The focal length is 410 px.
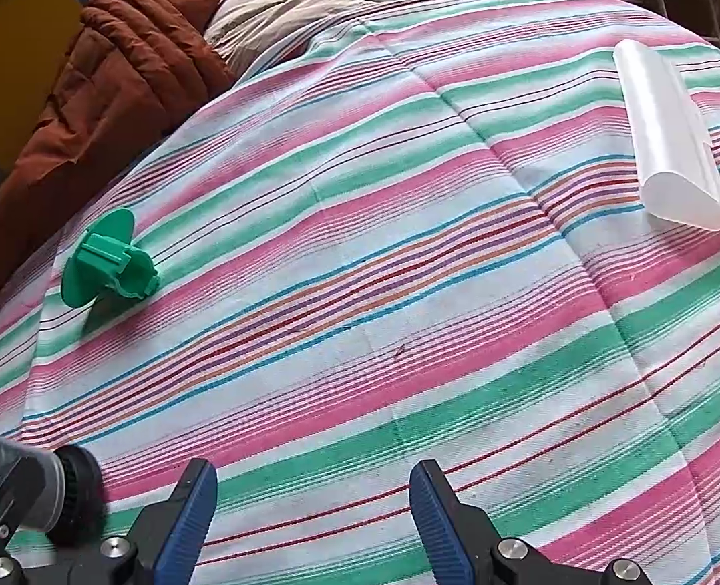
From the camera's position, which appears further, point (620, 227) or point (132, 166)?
point (132, 166)

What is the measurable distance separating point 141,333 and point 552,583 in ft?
0.737

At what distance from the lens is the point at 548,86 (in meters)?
0.226

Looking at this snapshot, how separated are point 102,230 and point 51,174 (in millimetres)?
138

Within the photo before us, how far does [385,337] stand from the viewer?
0.546 ft

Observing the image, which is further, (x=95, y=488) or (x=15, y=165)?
(x=15, y=165)

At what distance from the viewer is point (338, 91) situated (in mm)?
273

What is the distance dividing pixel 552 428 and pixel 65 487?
0.690 feet

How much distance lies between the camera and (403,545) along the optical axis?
0.391ft

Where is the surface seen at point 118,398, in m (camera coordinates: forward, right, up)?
(0.190, -0.131, -0.054)

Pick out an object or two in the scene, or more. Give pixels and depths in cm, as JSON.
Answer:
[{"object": "bedspread", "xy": [382, 292], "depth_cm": 17.8}]

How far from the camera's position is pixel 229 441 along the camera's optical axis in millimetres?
159

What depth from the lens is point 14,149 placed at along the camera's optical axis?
2.058 feet

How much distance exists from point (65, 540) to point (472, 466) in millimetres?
205

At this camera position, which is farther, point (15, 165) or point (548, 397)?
point (15, 165)

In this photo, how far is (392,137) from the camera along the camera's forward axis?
233 mm

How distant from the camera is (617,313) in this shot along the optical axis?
0.142m

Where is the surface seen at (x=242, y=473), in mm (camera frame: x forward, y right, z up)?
(150, -47, -73)
